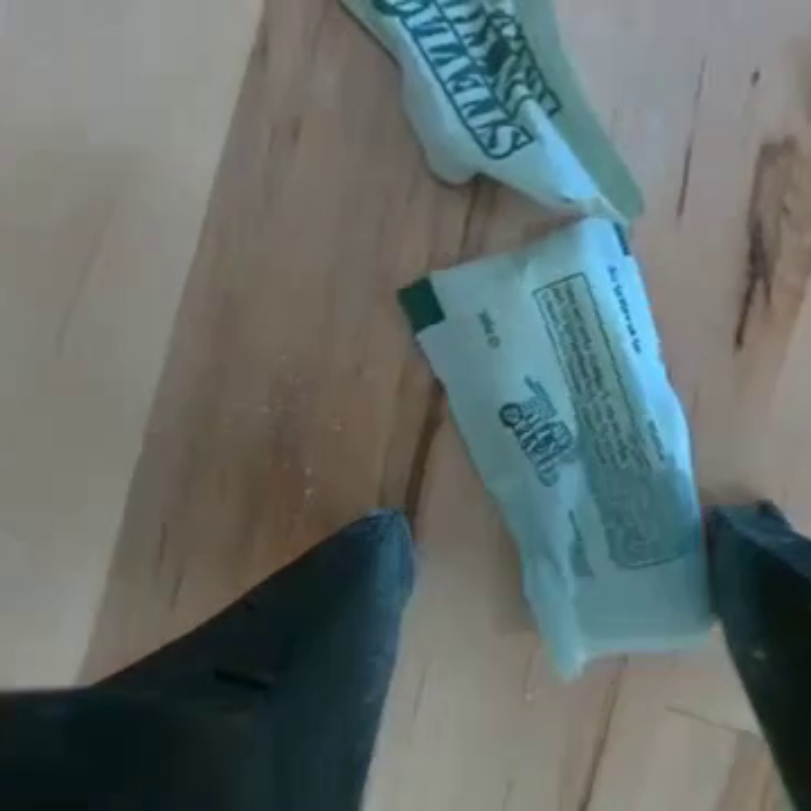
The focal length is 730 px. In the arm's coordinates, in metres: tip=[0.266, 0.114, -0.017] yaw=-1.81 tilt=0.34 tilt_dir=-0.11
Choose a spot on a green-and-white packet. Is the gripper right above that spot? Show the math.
Green-and-white packet: at (586, 451)
Spot straight below the gripper: (565, 531)
Error right in the picture ~ 0.003 m
Error up in the picture ~ 0.012 m
Picture right, in the arm's axes = (cos(yaw), sin(yaw)) = (cos(-1.81), sin(-1.81)) = (-0.237, -0.972)
Picture up, in the arm's axes = (-sin(yaw), cos(yaw)) = (0.972, -0.237)
Move = error right * picture right + error up * picture up = 0.003 * (-0.237, -0.972) + 0.012 * (0.972, -0.237) = (0.011, -0.006) m
New position = tip + move = (0.266, 0.114) + (0.011, -0.006) = (0.277, 0.108) m
Length of the move = sqrt(0.011**2 + (-0.006)**2) = 0.013 m
Lined up (within 0.02 m)? 0.013 < 0.02, so yes
